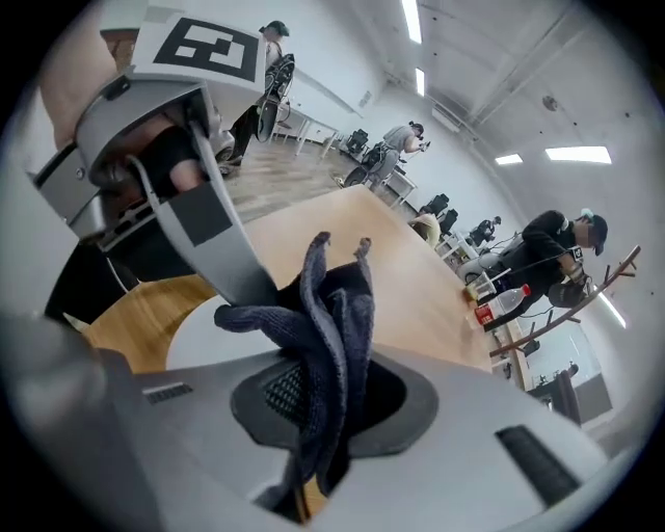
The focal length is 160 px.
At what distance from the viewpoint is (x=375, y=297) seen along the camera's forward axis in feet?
0.832

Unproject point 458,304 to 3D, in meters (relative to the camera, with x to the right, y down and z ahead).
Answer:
(0.404, 0.131, 0.439)

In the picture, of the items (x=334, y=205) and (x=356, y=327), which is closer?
(x=356, y=327)

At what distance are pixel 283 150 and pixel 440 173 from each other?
13.822ft

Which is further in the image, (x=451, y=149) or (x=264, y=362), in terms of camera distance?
(x=451, y=149)

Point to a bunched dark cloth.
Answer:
(334, 312)

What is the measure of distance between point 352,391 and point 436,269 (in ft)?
1.804

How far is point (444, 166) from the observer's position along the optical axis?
357.0 cm

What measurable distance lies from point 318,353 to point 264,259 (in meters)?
0.149

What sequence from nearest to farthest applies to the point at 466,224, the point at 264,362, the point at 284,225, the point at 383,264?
the point at 264,362
the point at 284,225
the point at 383,264
the point at 466,224

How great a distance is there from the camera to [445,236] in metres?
4.194

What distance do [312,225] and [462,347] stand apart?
462 mm

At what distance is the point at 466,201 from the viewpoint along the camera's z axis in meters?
3.704

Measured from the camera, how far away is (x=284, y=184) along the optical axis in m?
1.780

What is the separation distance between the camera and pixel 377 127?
12.421 feet

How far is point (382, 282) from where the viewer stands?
0.289 metres

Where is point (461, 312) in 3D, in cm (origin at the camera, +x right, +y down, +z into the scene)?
(40.5, 15.1, 42.3)

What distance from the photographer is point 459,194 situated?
3717 mm
